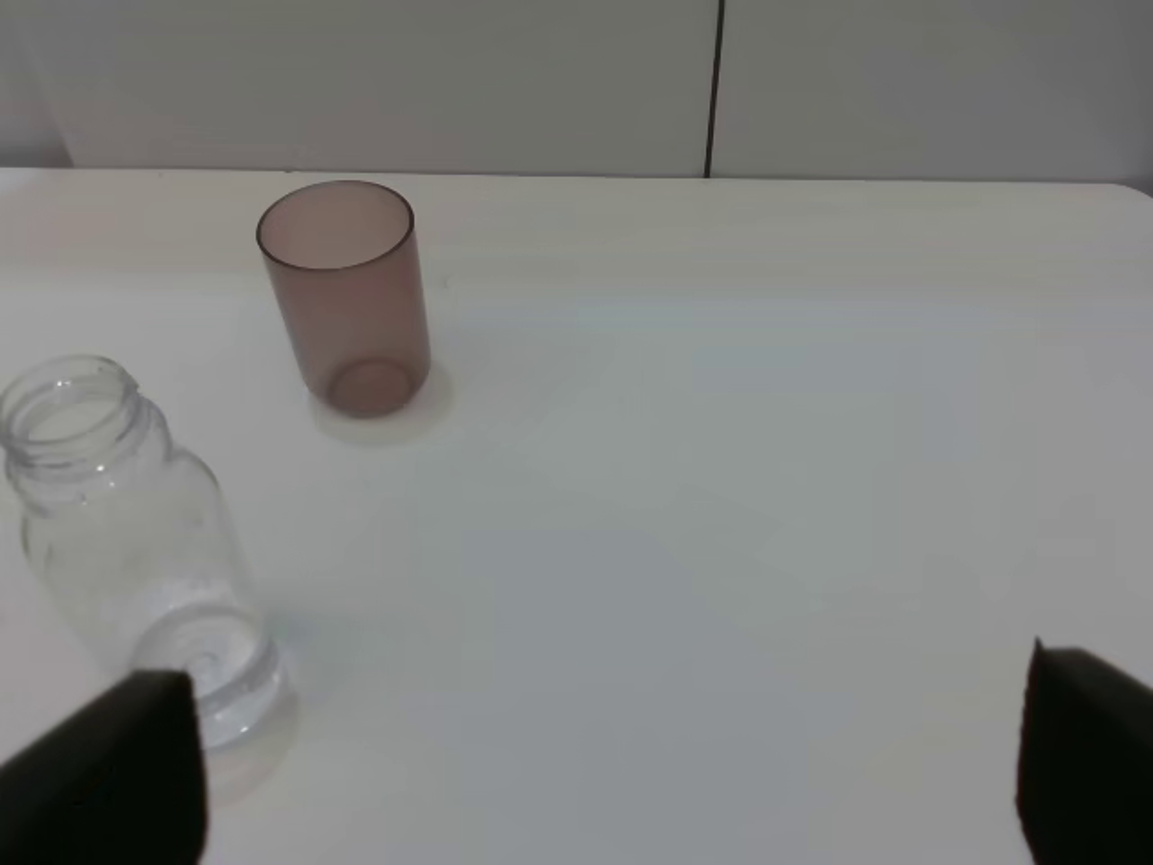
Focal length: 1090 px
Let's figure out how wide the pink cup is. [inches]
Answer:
My estimate is 2.6 inches.
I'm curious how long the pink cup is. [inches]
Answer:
Somewhere around 4.4 inches.
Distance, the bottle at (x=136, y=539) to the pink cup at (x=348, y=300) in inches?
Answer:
It comes to 6.6 inches.
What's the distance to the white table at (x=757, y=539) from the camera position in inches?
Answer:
19.0 inches.
